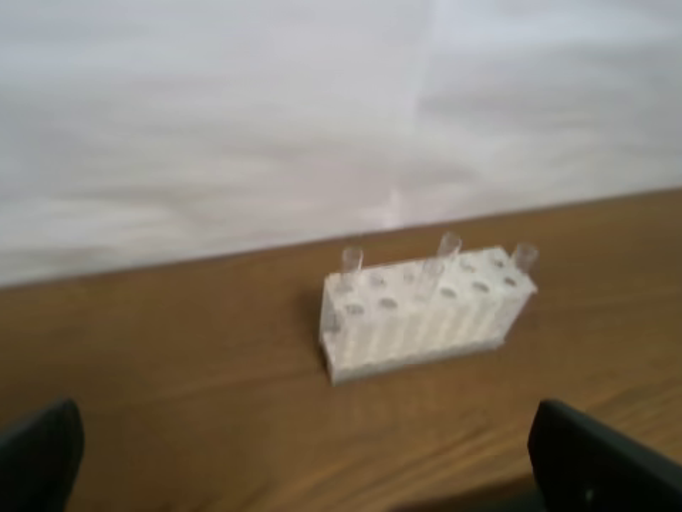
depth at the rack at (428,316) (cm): 39.6
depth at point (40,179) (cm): 40.0
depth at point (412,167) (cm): 53.0
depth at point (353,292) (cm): 39.3
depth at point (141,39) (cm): 34.7
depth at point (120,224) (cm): 46.1
